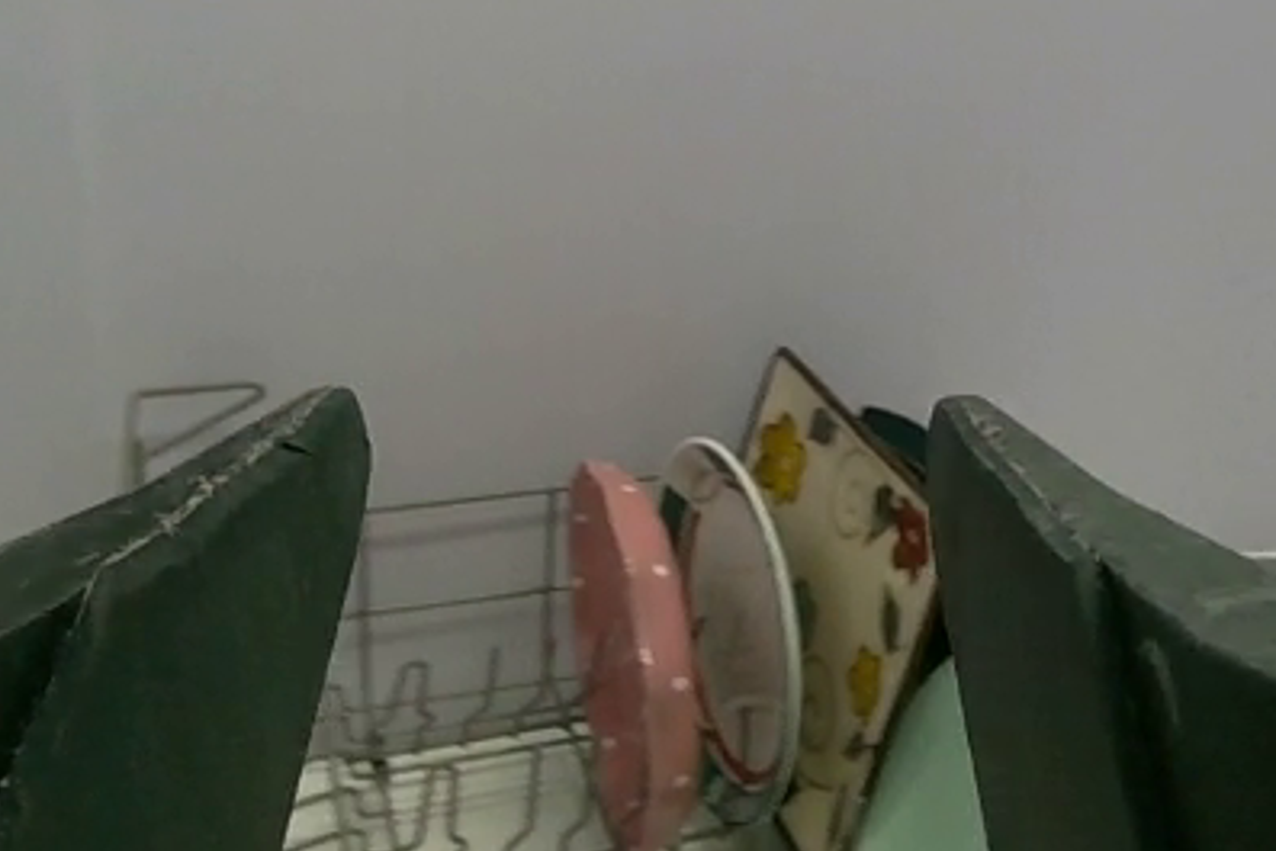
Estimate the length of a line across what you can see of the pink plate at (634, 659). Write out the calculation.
Physical size ≈ 17.6 cm
Opposite edges: (611, 467), (659, 849)
Size in the image = √((659 − 611)² + (849 − 467)²) = 385 px
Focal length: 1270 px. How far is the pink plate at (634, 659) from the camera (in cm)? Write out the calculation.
Depth = focal length × physical size ÷ size in the image = 1270 × 17.6 ÷ 385 = 58.1 cm
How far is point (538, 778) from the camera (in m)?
0.710
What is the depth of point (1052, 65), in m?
0.751
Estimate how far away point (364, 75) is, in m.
0.631
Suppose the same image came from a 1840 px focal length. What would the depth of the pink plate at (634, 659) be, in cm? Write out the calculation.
Depth = focal length × physical size ÷ size in the image = 1840 × 17.6 ÷ 385 = 84.1 cm
